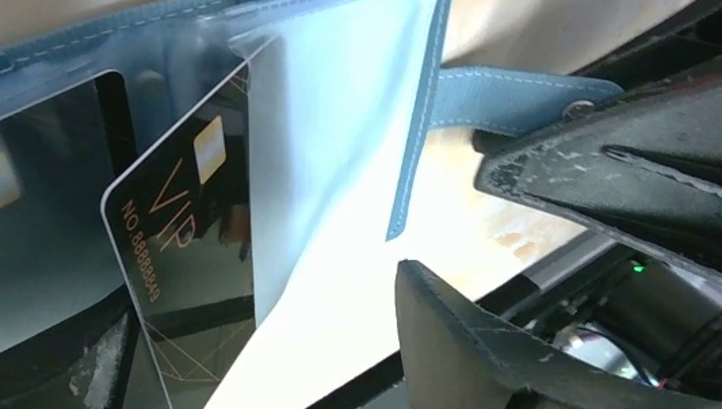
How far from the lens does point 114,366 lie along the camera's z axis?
89 mm

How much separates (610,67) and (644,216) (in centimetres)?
4.7

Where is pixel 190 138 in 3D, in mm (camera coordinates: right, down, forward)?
(-29, -11, 98)

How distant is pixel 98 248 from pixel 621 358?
15.90 inches

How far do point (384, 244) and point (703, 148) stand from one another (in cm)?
10.0

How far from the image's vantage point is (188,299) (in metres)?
0.117

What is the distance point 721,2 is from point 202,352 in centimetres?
17.2

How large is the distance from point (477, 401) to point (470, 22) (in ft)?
0.366

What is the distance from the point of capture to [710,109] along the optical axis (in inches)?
6.26

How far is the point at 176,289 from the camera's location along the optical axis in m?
0.112

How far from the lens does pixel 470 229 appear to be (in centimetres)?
25.4

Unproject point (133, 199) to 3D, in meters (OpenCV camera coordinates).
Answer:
(-0.036, -0.001, 0.090)

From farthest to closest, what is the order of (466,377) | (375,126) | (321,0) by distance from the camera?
1. (375,126)
2. (321,0)
3. (466,377)

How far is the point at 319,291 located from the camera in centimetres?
20.8

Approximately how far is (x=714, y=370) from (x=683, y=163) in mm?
244

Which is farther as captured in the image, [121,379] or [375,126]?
[375,126]

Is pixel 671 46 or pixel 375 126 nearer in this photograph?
pixel 375 126

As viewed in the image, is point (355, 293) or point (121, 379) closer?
point (121, 379)

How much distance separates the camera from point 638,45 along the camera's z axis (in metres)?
0.188

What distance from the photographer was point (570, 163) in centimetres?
17.6

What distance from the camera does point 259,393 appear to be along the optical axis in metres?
0.232

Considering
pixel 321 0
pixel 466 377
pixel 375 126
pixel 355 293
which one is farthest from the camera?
pixel 355 293

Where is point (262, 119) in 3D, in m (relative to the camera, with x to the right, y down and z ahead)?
(-0.022, -0.019, 0.128)
